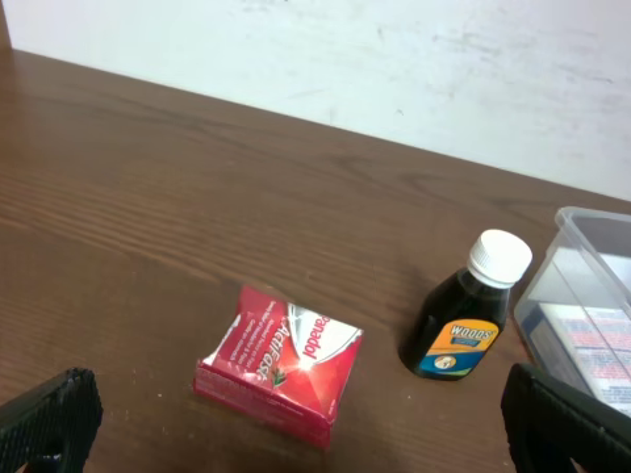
Q: Would you agree or disagree that, from the camera's view, the small dark bottle at (462, 319) is not on the gripper's right?
A: disagree
Q: If the small dark bottle at (462, 319) switched sides relative to the gripper, would it end up on the camera's left?
A: yes
Q: Would the container at (610, 314) be left of centre in a horizontally flipped copy of this image?
A: yes
Q: Would an arrow drawn from the gripper pointing away from the white cap at (500, 255) aim to the left or right?
A: left
